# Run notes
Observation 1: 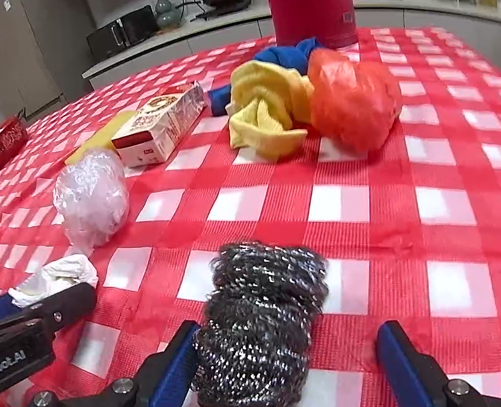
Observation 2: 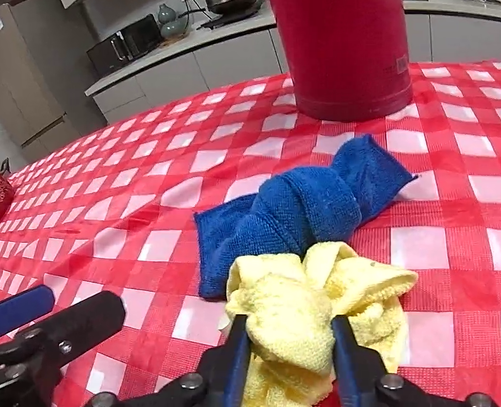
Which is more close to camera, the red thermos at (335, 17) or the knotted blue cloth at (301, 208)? the knotted blue cloth
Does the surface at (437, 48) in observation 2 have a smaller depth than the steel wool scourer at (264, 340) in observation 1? no
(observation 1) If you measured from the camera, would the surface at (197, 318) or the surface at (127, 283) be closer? the surface at (197, 318)
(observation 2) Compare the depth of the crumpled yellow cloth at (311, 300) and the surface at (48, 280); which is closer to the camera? the crumpled yellow cloth at (311, 300)
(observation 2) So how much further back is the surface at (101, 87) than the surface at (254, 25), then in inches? 17 inches
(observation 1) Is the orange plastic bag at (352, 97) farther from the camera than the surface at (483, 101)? no
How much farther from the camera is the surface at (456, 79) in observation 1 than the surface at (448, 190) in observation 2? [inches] 3 inches
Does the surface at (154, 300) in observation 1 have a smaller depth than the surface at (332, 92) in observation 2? yes
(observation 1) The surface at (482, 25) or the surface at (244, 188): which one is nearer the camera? the surface at (244, 188)
